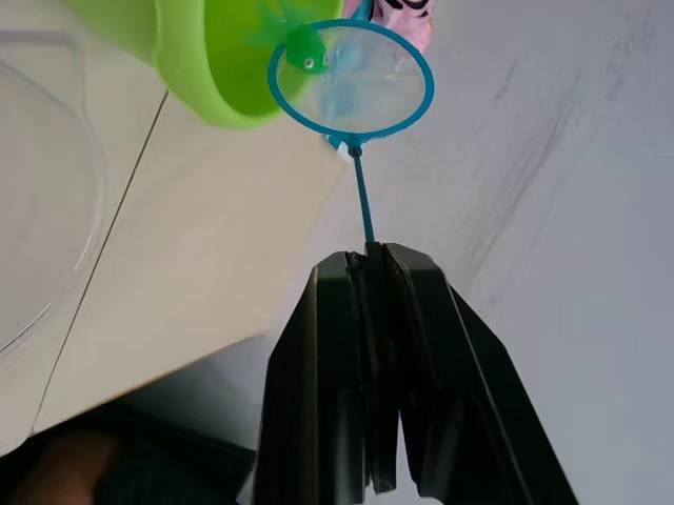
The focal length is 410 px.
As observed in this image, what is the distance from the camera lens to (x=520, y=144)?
63.5 centimetres

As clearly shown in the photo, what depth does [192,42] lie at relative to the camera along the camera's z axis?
15.6 cm

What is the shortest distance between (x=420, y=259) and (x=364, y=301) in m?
0.01

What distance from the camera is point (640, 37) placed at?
1.939 ft

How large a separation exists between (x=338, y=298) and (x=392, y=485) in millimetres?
32

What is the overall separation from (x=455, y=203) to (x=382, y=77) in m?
0.51

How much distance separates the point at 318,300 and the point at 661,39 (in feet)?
2.51

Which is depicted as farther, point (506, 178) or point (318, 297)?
point (506, 178)

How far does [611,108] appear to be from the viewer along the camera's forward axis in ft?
1.98

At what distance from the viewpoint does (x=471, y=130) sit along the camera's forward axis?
2.139ft

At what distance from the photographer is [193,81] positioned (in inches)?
6.43

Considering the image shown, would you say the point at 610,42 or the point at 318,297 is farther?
the point at 610,42

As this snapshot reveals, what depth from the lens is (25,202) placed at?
0.21 metres

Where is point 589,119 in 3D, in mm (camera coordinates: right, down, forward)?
(380, -195, 611)

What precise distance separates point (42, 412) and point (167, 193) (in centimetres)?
20.0

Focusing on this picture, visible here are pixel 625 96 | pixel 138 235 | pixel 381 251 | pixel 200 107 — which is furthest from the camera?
pixel 625 96

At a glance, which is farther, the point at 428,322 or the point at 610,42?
the point at 610,42

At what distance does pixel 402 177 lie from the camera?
2.230 feet

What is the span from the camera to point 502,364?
0.06 m

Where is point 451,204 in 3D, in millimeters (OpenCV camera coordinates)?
(185, -72, 664)

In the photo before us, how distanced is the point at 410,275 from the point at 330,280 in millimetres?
14

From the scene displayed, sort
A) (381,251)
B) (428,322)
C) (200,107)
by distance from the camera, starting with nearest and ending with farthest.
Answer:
(428,322), (381,251), (200,107)

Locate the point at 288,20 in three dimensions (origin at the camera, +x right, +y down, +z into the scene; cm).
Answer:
(-2.3, -10.8, 19.3)
